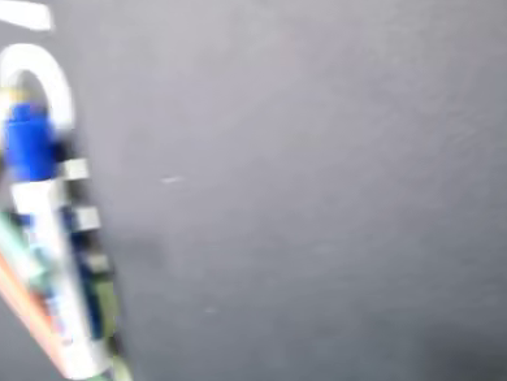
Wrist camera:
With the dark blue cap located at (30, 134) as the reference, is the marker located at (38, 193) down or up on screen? Down
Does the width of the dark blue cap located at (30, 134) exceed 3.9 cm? No
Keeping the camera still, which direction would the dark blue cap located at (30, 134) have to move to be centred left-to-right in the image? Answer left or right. Right
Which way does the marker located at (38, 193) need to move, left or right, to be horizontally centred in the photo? Right
